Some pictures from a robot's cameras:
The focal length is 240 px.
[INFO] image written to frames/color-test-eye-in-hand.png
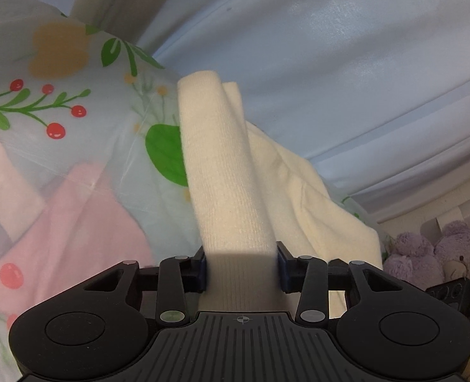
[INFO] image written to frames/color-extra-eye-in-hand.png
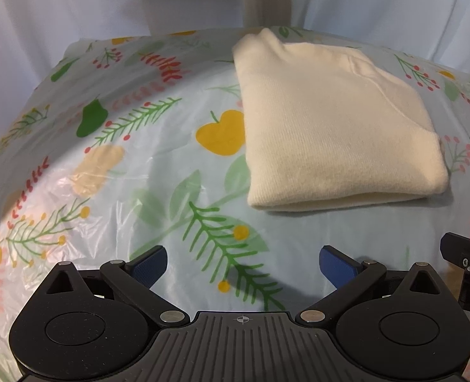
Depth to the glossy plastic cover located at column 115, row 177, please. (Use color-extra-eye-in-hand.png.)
It's about 0.237 metres away.
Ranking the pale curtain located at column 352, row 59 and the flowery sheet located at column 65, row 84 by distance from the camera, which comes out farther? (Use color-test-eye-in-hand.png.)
Probably the pale curtain.
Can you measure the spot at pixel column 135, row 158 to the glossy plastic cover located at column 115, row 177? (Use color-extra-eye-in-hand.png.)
~0.031 metres
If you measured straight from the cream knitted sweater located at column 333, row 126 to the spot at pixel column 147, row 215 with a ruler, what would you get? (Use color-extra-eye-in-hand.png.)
I'd say 0.183 metres.
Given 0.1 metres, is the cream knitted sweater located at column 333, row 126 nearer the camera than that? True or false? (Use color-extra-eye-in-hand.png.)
False.
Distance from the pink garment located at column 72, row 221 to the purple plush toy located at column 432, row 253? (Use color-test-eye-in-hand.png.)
About 0.685 metres apart.
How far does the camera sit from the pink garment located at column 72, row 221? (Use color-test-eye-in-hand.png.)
I'd say 0.103 metres.
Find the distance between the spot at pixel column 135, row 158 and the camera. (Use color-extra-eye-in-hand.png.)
Around 0.247 metres.
